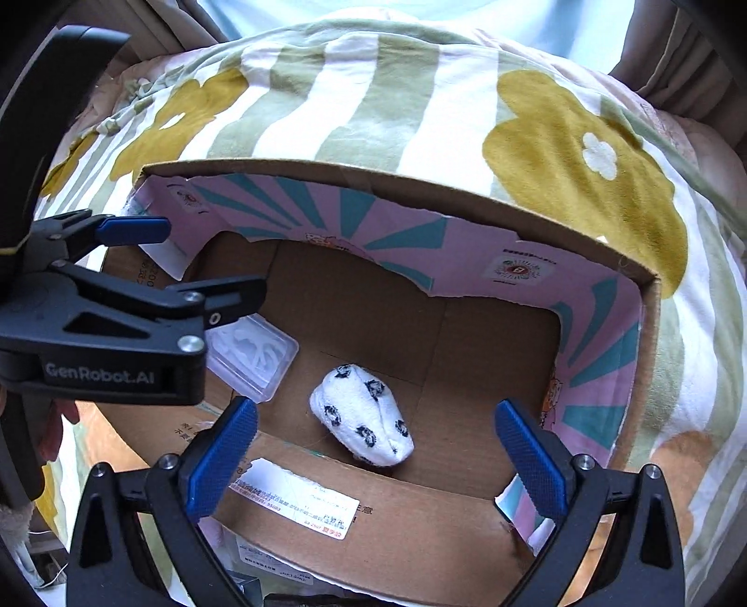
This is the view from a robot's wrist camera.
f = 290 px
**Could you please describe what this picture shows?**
Black grippers with blue pads are positioned around an open cardboard box holding a white fabric bundle with black markings and a clear plastic container, on a striped and floral cover.

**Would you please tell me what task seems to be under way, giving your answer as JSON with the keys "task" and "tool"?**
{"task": "picking up or placing items in an open cardboard box", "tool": "grippers"}

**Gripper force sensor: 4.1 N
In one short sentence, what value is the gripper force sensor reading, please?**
The gripper force sensor reads 4.1 N.

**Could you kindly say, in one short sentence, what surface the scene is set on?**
The scene is set on a soft cover with green and white stripes and large flowers.

